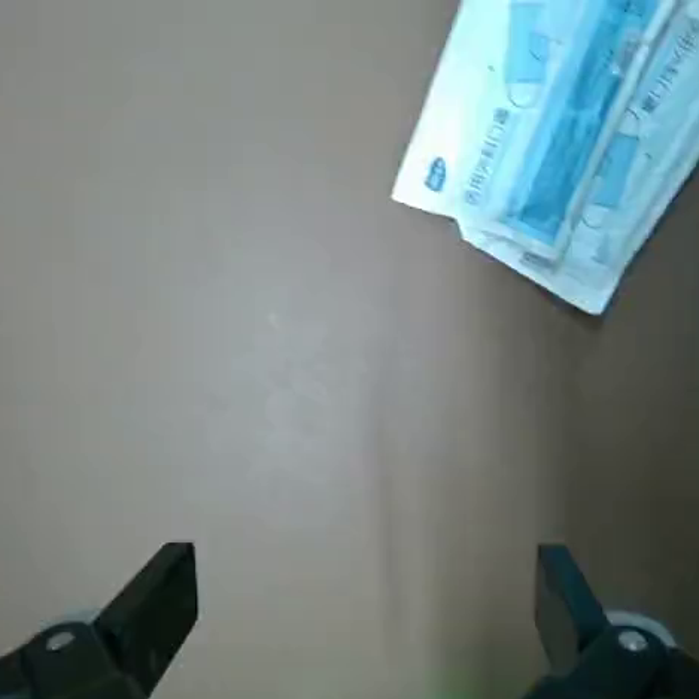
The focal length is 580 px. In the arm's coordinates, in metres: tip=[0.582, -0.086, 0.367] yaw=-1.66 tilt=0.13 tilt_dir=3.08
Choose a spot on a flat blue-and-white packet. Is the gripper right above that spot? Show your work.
Flat blue-and-white packet: at (576, 142)
Going straight down, the gripper lands at: (396, 315)
Error right in the picture ≈ 0.140 m
Error up in the picture ≈ 0.141 m
Picture right, in the arm's axes = (cos(yaw), sin(yaw)) = (cos(-1.66), sin(-1.66)) = (-0.089, -0.996)
Picture up, in the arm's axes = (-sin(yaw), cos(yaw)) = (0.996, -0.089)
Move = error right · picture right + error up · picture up = 0.140 · (-0.089, -0.996) + 0.141 · (0.996, -0.089) = (0.128, -0.152) m
Goal = tip + move = (0.582, -0.086) + (0.128, -0.152) = (0.710, -0.238) m
Length of the move = √(0.128² + (-0.152)²) = 0.199 m
Lined up (within 0.02 m)? 0.199 ≥ 0.02, so no
